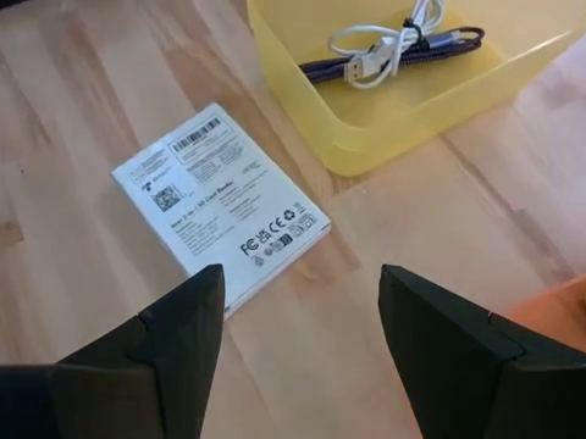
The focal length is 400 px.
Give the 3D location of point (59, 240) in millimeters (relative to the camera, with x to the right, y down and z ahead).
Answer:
(-144, 13, 237)

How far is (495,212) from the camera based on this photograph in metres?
0.251

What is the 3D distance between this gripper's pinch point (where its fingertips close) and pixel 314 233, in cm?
12.2

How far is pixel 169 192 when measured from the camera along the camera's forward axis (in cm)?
23.9

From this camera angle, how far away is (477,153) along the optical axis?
0.268 metres

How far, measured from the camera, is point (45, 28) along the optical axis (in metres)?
0.307

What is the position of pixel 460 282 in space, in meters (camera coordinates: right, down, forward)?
(0.096, 0.036, 0.233)

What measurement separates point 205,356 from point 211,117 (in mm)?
209

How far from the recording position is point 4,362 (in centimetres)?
21.1

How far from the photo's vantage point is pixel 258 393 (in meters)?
0.205

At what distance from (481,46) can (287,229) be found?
21.4 cm

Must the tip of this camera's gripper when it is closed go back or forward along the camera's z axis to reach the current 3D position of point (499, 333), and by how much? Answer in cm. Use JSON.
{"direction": "back", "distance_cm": 3.9}

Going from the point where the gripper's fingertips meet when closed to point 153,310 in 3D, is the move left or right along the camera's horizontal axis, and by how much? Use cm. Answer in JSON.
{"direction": "left", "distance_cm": 3.2}

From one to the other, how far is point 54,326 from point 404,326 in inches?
8.10

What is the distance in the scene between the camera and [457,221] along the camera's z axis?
0.814 ft

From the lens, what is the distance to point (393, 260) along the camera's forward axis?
9.33 inches

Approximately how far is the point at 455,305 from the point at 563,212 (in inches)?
8.61

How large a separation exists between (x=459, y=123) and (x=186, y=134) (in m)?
0.184

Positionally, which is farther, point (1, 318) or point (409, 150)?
point (409, 150)

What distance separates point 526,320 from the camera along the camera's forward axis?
225 mm

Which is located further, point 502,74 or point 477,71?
point 477,71

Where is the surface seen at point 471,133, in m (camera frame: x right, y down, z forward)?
(0.120, -0.058, 0.273)

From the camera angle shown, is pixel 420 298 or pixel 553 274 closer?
pixel 420 298

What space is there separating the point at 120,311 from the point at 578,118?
32.5 centimetres

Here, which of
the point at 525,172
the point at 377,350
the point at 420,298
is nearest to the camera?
the point at 420,298

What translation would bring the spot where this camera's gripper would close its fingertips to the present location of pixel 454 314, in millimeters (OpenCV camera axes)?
(26, 0, -31)

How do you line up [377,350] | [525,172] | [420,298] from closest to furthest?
[420,298] → [377,350] → [525,172]
